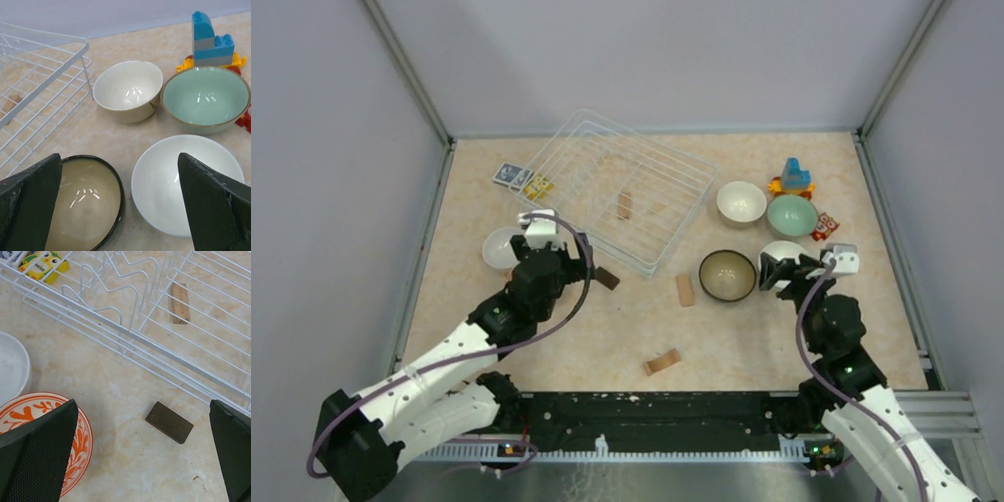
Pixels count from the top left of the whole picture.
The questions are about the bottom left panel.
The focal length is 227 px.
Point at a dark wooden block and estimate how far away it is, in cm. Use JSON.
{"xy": [169, 422], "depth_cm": 30.4}
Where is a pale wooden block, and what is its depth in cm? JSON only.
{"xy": [178, 304], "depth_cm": 37.7}
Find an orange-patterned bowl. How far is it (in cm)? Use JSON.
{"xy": [18, 412], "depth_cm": 25.3}
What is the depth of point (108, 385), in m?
0.325
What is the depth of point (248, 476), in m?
0.094
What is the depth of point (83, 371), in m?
0.328
